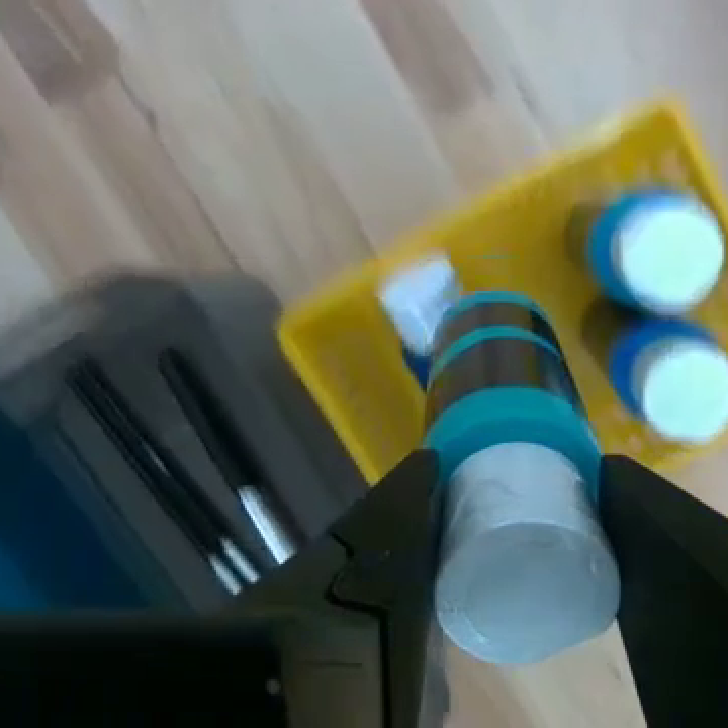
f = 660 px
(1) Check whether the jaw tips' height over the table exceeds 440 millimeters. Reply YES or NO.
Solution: NO
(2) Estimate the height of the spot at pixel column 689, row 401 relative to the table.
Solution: 102 millimeters
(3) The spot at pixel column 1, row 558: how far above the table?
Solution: 56 millimeters
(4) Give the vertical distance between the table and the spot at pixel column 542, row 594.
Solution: 197 millimeters
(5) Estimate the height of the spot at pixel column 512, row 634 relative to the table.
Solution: 197 millimeters
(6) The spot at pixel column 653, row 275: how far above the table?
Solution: 101 millimeters
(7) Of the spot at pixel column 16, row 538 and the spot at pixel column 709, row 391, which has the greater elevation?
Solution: the spot at pixel column 709, row 391
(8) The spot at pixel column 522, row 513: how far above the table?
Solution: 196 millimeters
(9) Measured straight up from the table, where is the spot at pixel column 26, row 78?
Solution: 0 millimeters
